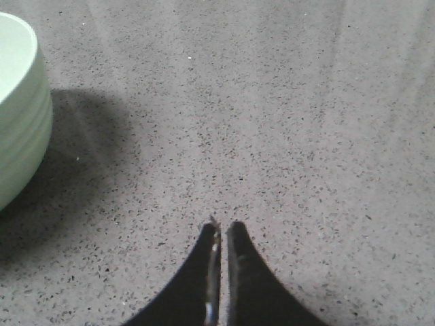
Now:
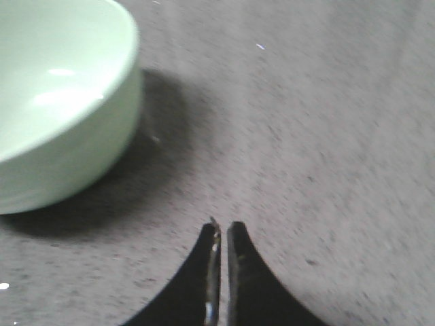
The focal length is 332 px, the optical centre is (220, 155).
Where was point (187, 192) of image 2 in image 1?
[111, 210]
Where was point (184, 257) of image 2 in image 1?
[105, 281]
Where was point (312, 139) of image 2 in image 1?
[243, 141]
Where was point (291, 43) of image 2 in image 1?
[220, 52]
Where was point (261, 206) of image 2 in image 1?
[191, 215]
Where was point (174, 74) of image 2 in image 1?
[100, 91]
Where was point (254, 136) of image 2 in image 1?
[184, 144]
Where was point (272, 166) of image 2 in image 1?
[202, 172]
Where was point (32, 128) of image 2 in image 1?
out of view
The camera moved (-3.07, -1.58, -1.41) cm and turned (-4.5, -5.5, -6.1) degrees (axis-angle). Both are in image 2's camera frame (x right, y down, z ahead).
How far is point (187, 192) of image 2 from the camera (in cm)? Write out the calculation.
Same point in image 1: (111, 210)
Lens distortion: small
With the camera's turn undone = (111, 210) rotated by (4.5, 5.5, 6.1) degrees = (142, 173)
Parallax in x = 142 - 187 = -45 px
Pixels from centre = 142 - 220 = -78 px
Depth = (focal length × move right - pixels from centre × move ahead) / parallax = (332 × (-3.07) - (-78) × (-1.41)) / (-45) = (-1019.24 - 109.98) / (-45) = -1129.22 / (-45) = 25.1 cm
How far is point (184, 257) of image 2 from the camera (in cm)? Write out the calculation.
Same point in image 1: (105, 281)
Lens distortion: small
With the camera's turn undone = (105, 281) rotated by (4.5, 5.5, 6.1) degrees = (131, 238)
Parallax in x = 131 - 184 = -53 px
Pixels from centre = 131 - 220 = -89 px
Depth = (focal length × move right - pixels from centre × move ahead) / parallax = (332 × (-3.07) - (-89) × (-1.41)) / (-53) = (-1019.24 - 125.49) / (-53) = -1144.73 / (-53) = 21.6 cm
